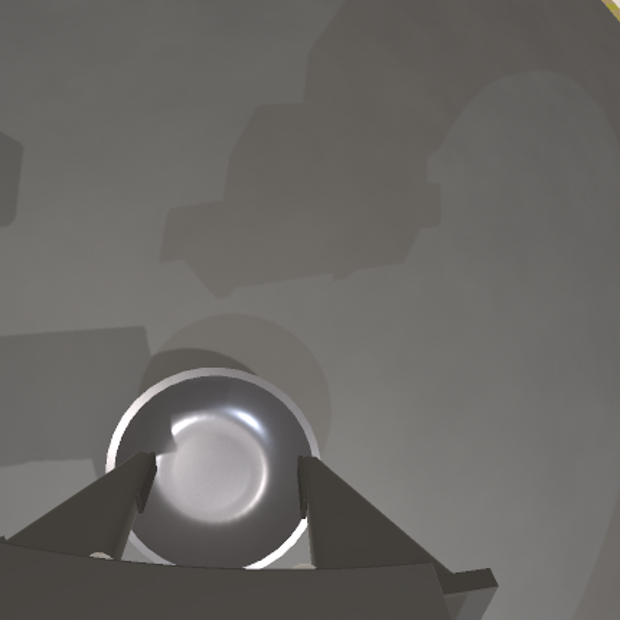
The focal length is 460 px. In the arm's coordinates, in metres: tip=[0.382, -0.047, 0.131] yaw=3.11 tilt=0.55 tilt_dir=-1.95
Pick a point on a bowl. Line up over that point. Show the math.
Bowl: at (217, 469)
Spot straight below the gripper: (209, 447)
Offset right in the picture ~ 0.002 m
Offset up in the picture ~ -0.008 m
Picture right, in the arm's axes = (cos(yaw), sin(yaw)) = (cos(3.11), sin(3.11)) = (-1.000, 0.032)
Picture up, in the arm's axes = (-sin(yaw), cos(yaw)) = (-0.032, -1.000)
Move = offset right * picture right + offset up * picture up = 0.002 * (-1.000, 0.032) + (-0.008) * (-0.032, -1.000) = (-0.002, 0.008) m
New position = tip + move = (0.382, -0.047) + (-0.002, 0.008) = (0.380, -0.039) m
Length of the move = sqrt((-0.002)**2 + 0.008**2) = 0.008 m
Lined up already (within 0.02 m)? 0.008 < 0.02, so yes
